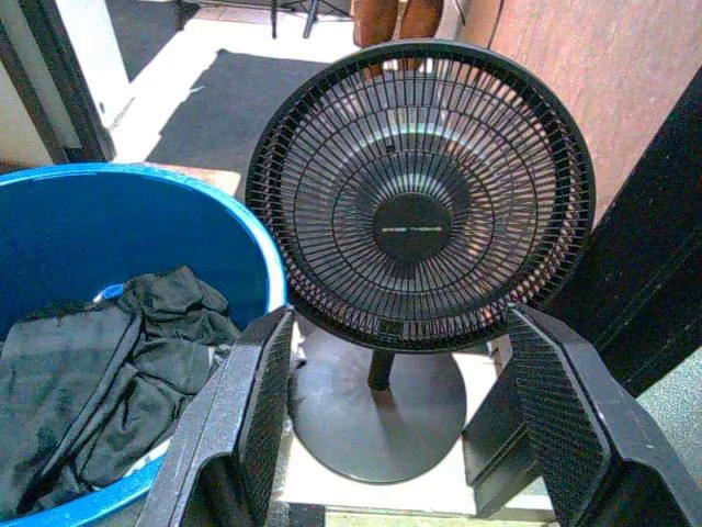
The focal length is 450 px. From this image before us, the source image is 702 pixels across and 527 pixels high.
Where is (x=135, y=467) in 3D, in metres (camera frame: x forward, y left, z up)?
(0.343, 0.172, -0.164)

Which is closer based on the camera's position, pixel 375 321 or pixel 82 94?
pixel 375 321

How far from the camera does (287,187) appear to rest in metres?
0.441

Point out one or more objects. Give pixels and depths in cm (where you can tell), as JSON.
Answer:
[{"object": "bucket", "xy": [65, 220]}, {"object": "fan", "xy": [415, 198], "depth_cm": 43.5}]

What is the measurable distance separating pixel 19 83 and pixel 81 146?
209 mm

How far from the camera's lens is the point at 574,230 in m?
0.430

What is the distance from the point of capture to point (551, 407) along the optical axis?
0.089 metres

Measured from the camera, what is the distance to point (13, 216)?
0.387 metres

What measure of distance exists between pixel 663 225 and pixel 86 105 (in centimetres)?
119.1

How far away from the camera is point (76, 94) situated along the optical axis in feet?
3.396

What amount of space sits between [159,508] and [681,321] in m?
0.376

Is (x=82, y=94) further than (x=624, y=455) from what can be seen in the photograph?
Yes

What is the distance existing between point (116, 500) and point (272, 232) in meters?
0.298

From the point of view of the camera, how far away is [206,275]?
45.2 cm

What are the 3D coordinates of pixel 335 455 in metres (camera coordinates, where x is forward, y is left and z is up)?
(0.727, 0.034, -0.327)

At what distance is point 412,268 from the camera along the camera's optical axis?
471 millimetres

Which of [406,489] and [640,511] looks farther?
[406,489]

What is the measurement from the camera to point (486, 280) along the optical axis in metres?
0.477
